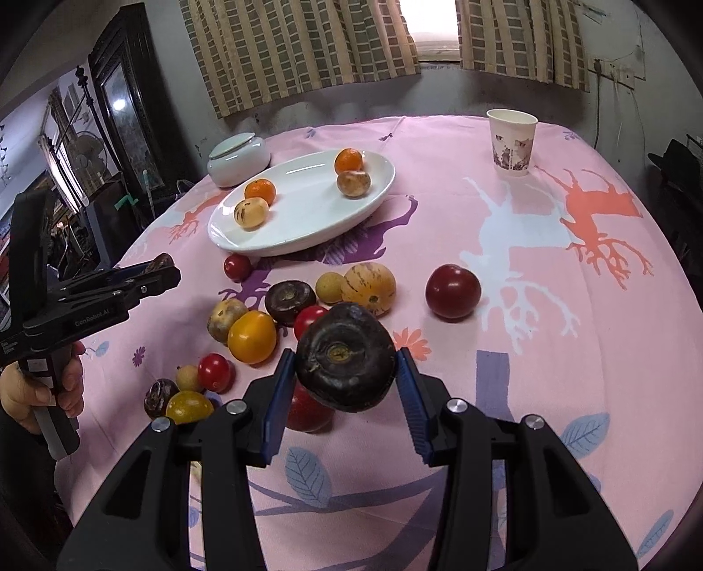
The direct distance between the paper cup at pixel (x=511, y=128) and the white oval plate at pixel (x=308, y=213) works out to 28.3 cm.
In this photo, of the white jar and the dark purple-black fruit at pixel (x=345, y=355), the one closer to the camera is the dark purple-black fruit.
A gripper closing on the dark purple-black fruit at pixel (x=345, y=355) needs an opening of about 4.2 cm.
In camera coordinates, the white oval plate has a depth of 33.0 cm.
